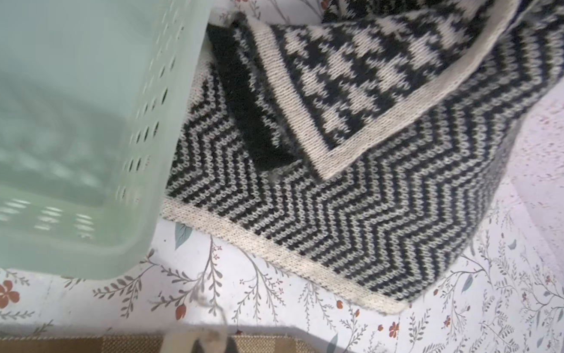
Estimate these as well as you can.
the spot at pixel [192, 32] distance from viewpoint = 110 mm
the spot at pixel [279, 191] camera range = 212 mm
Euclidean the spot at pixel [103, 163]–the spot at pixel [377, 182] = 183 mm
nearest pick (the spot at pixel [103, 163], the spot at pixel [147, 186]) = the spot at pixel [147, 186]
the spot at pixel [15, 22] to the spot at pixel [114, 113] straight line = 67 mm
the spot at pixel [377, 182] depth estimate = 219 mm
